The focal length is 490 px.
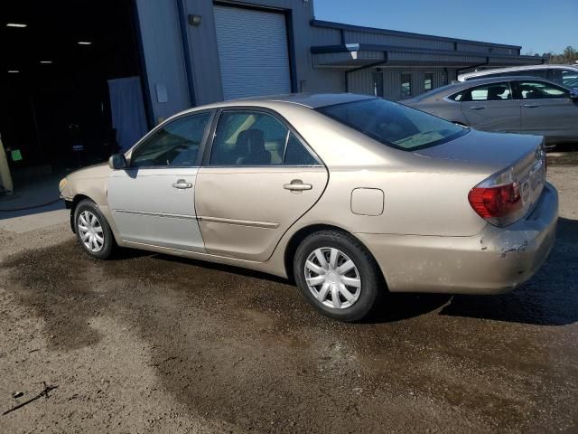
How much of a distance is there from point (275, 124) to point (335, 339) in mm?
1646

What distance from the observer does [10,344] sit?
3.61m

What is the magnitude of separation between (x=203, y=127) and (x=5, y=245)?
3.89 meters

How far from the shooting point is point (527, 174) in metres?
3.16

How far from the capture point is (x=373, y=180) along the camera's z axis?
311 cm

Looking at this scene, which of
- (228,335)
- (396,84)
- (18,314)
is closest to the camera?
(228,335)

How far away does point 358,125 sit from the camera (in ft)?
11.5

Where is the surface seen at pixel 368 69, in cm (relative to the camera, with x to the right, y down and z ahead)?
(338, -625, 2069)

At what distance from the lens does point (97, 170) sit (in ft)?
16.7

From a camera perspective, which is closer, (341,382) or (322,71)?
(341,382)

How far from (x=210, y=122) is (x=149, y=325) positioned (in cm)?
172

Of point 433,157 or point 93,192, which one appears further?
point 93,192

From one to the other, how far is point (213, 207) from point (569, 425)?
275 cm

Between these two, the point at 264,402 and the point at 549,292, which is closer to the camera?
the point at 264,402

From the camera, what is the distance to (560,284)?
381 cm

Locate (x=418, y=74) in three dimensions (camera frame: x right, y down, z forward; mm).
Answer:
(6840, -7507, 25812)

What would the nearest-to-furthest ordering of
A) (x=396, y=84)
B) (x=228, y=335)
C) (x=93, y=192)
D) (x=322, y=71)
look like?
(x=228, y=335)
(x=93, y=192)
(x=322, y=71)
(x=396, y=84)

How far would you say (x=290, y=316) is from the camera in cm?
370

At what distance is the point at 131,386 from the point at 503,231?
239 cm

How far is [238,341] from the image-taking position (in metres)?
3.41

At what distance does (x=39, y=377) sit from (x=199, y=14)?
10744mm

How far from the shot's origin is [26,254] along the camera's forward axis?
592cm

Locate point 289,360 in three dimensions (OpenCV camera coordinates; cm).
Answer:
(0, 91, 311)
